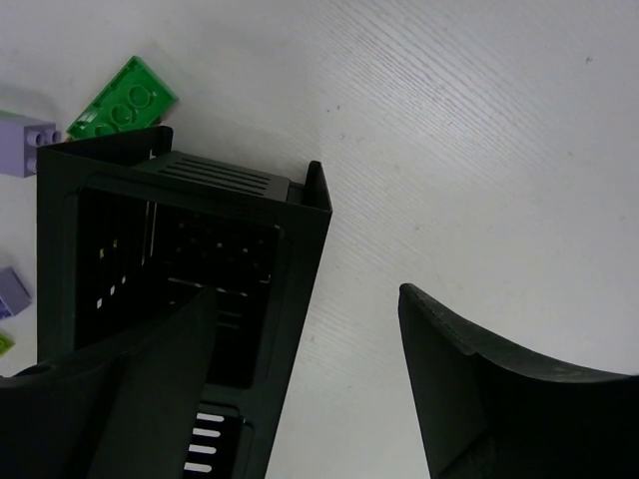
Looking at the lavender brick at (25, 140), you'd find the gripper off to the right in this shot.
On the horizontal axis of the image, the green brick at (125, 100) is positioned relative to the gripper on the left.
